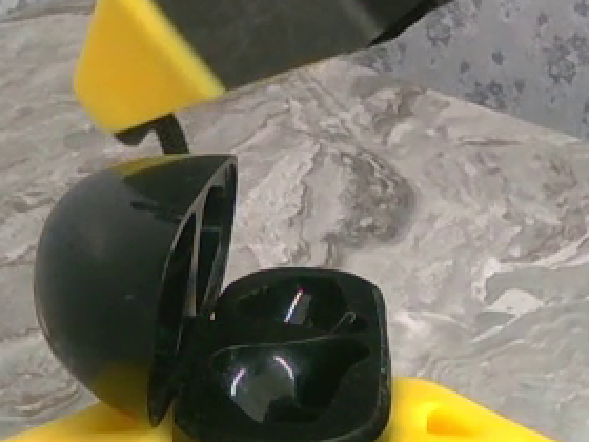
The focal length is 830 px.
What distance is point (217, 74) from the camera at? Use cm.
approx. 15.9cm

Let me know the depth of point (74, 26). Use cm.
approx. 72.2cm

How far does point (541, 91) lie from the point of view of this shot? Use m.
approx. 0.735m

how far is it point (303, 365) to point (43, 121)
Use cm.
approx. 55.0cm

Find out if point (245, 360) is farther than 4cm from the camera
yes

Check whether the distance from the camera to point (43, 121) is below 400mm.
no

